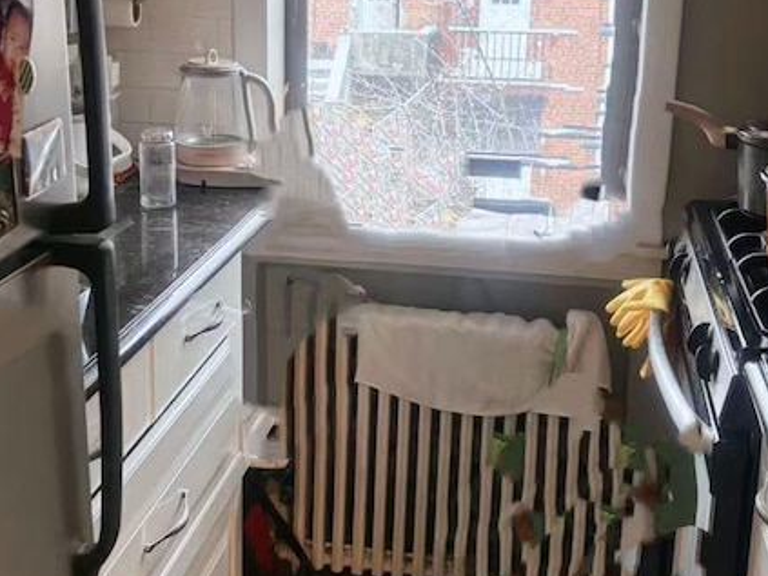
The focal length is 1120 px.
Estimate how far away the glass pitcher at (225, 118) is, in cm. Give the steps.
Endpoints: (215, 51), (215, 171)
Actual size ≈ 25.4 cm
Size in the image = 171 - 51 = 120 px
Distance from the camera = focal length × actual size / size in the image = 1120 × 25.4 / 120 = 237.1 cm
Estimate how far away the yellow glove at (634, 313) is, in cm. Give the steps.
Endpoints: (638, 278), (638, 350)
Actual size ≈ 13.4 cm
Size in the image = 350 - 278 = 72 px
Distance from the camera = focal length × actual size / size in the image = 1120 × 13.4 / 72 = 208.4 cm
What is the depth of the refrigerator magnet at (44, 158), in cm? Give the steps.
Endpoints: (42, 123), (47, 192)
Actual size ≈ 6.6 cm
Size in the image = √((47 - 42)² + (192 - 123)²) = 69 px
Distance from the camera = focal length × actual size / size in the image = 1120 × 6.6 / 69 = 107.1 cm
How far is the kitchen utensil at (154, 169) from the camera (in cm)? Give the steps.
Endpoints: (156, 127), (158, 211)
Actual size ≈ 16.0 cm
Size in the image = √((158 - 156)² + (211 - 127)²) = 84 px
Distance from the camera = focal length × actual size / size in the image = 1120 × 16.0 / 84 = 213.3 cm
